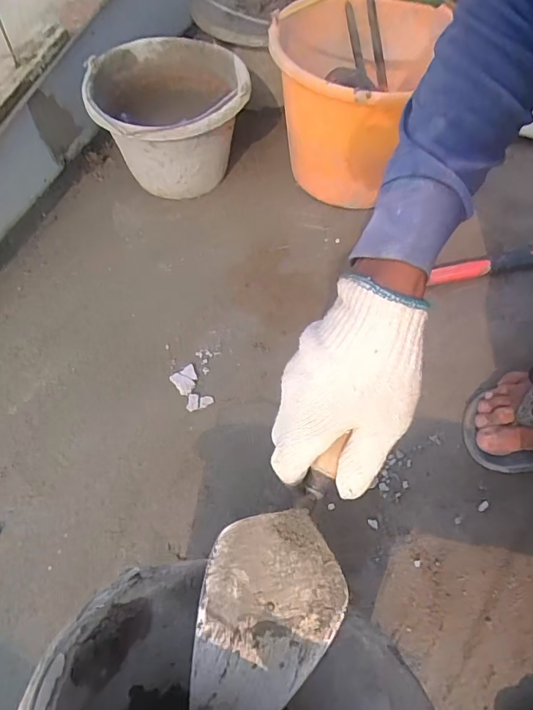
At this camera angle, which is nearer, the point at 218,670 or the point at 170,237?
the point at 218,670

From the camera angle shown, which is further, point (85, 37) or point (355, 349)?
point (85, 37)

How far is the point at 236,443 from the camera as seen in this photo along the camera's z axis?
56.3 centimetres

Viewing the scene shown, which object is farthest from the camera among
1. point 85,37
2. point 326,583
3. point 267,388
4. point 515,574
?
point 85,37

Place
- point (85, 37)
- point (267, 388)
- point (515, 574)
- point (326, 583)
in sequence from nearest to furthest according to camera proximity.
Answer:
point (326, 583) < point (515, 574) < point (267, 388) < point (85, 37)

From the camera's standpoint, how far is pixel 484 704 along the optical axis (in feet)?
1.408

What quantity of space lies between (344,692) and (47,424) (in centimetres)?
42.6

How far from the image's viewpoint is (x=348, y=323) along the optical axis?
31.1 cm

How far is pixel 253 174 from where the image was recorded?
2.633 feet

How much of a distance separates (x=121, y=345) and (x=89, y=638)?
376 millimetres

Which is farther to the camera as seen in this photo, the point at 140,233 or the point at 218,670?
the point at 140,233

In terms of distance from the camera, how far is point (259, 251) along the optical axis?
71.7cm

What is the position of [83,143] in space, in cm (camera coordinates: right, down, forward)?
(-30.0, -34.8, 75.9)

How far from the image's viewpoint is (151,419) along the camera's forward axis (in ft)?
1.886

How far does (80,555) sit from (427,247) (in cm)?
46.0

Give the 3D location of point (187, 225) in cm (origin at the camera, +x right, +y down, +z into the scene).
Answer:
(-12.7, -20.7, 73.7)

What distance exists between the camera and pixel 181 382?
59.5 centimetres

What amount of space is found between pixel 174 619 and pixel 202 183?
2.027 ft

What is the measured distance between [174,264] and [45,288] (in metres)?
0.190

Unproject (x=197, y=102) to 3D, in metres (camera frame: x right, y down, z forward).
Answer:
(-0.120, -0.437, 0.798)

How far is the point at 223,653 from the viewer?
12.02 inches

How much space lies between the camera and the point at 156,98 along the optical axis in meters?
0.774

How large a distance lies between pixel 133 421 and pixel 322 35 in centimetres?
65.1
